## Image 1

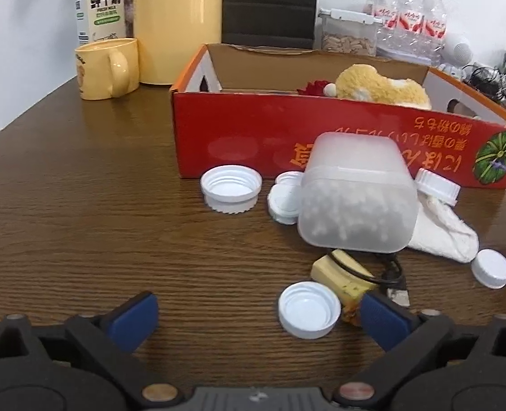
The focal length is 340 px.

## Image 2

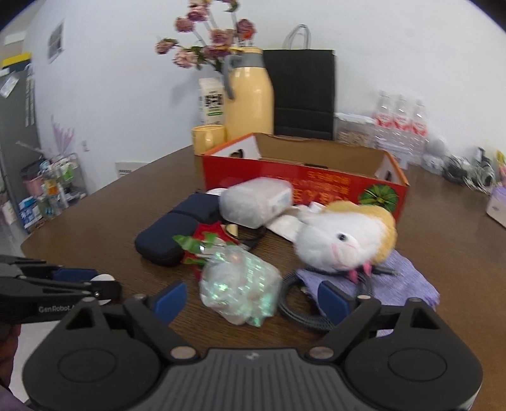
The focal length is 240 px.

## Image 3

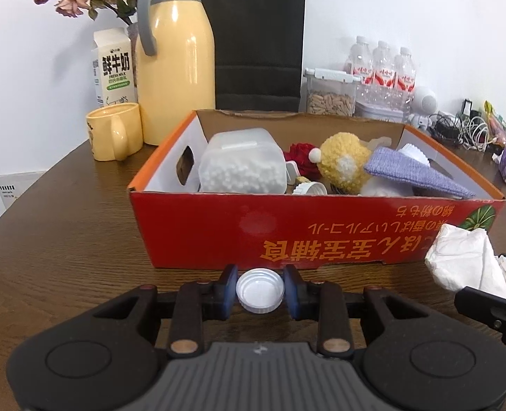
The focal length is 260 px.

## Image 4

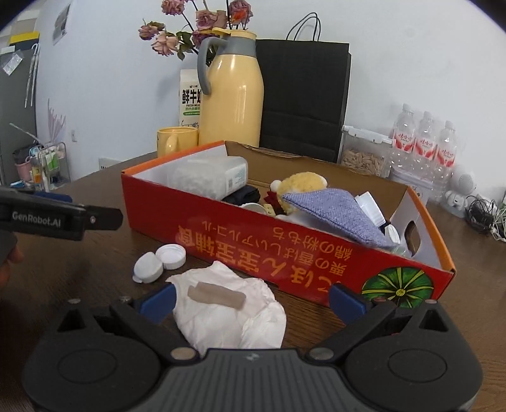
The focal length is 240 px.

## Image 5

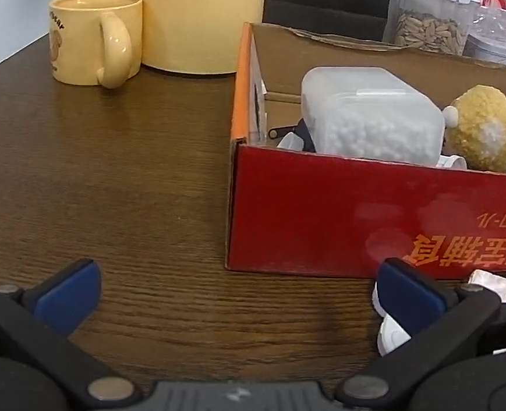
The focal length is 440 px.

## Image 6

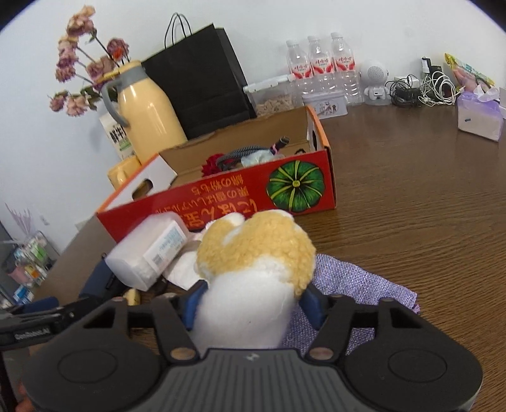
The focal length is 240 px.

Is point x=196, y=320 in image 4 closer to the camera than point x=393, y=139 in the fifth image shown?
Yes.
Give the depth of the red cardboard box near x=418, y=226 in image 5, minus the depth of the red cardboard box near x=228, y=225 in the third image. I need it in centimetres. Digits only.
2.7
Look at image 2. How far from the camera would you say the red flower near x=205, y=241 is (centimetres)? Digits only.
22.8
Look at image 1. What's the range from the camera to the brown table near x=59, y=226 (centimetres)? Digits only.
20.8
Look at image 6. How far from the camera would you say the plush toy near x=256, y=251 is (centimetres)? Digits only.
12.1
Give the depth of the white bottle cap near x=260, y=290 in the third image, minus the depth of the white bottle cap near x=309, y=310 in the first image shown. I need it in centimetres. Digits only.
-2.4
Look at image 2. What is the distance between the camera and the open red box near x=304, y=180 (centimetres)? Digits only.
32.7
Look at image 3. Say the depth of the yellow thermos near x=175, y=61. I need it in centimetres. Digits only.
34.3
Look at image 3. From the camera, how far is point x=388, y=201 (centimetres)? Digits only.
15.5
